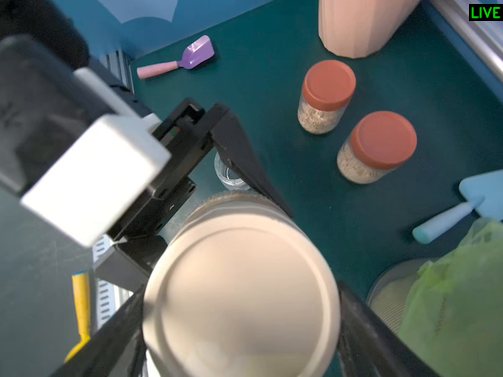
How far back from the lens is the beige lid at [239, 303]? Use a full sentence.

Looking through the camera, the beige lid at [239, 303] is about 0.086m away.

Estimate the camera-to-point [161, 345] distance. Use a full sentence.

The depth of point [161, 345] is 0.084m.

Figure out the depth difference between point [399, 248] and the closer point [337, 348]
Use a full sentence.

The camera's distance to point [399, 248] is greater than its distance to point [337, 348] by 0.296m.

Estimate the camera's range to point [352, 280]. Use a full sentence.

Point [352, 280] has a depth from the camera of 0.386m.

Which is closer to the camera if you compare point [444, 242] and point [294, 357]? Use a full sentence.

Checking point [444, 242] against point [294, 357], the one with less depth is point [294, 357].

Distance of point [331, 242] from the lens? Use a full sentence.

The depth of point [331, 242] is 0.403m.

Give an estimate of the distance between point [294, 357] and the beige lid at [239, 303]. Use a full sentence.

As the crow flies, point [294, 357] to the beige lid at [239, 303] is 0.030m.

